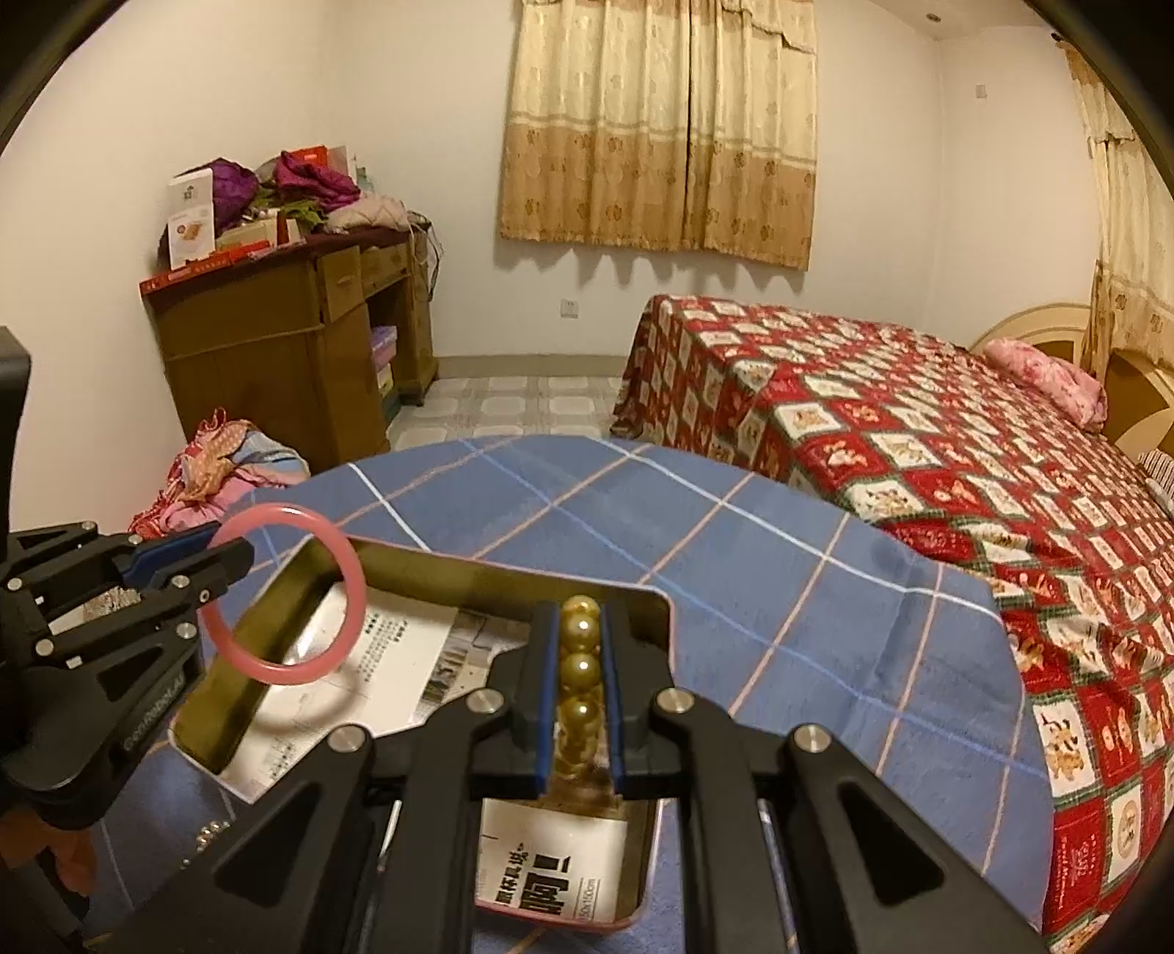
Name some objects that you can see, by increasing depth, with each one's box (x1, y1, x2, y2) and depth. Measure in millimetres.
- rectangular metal tray: [171, 539, 673, 931]; 222 mm
- blue plaid tablecloth: [87, 436, 1053, 954]; 250 mm
- wooden desk: [144, 229, 436, 473]; 882 mm
- purple cloth: [274, 151, 360, 213]; 916 mm

